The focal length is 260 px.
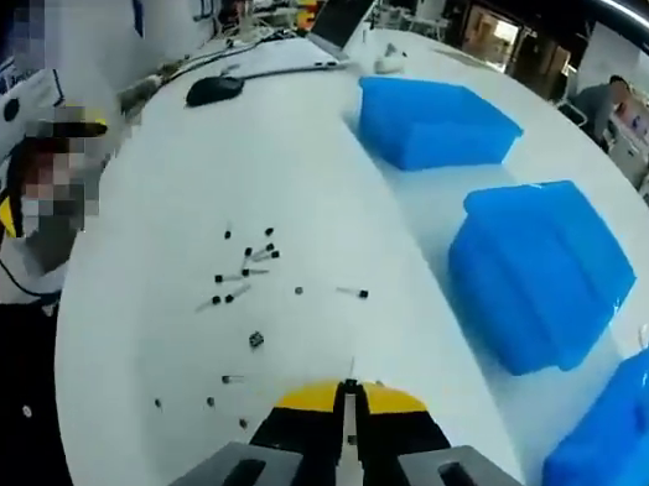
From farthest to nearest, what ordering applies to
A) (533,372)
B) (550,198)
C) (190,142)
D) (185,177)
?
(190,142)
(185,177)
(550,198)
(533,372)

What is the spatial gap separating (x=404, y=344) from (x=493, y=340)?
0.061 metres

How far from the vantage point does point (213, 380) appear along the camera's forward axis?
0.126 m

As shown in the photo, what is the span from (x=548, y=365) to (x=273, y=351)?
158mm

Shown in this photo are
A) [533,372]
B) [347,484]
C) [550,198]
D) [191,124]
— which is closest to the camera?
[347,484]

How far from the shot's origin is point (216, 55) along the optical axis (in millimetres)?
585

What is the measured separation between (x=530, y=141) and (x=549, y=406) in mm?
409

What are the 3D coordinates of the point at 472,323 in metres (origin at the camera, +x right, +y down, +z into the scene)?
(0.096, 0.052, 0.145)

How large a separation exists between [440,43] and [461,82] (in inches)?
31.06

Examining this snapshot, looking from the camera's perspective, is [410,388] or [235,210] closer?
[410,388]

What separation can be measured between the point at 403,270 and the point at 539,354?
10.5 centimetres

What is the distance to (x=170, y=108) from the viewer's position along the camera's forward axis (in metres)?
0.354

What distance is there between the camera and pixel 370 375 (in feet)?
0.424

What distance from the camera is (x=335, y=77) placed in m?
0.395

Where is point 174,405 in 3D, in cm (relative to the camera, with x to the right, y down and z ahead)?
(-9.3, 9.3, 11.4)

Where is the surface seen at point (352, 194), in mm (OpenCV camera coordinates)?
(22, -40, 211)

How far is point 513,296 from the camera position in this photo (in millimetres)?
114

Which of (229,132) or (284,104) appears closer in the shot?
(229,132)

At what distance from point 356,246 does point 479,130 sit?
177 mm

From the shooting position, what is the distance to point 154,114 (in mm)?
348

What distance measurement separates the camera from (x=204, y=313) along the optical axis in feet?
0.493

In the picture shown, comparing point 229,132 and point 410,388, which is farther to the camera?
point 229,132

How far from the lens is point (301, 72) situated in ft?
1.359
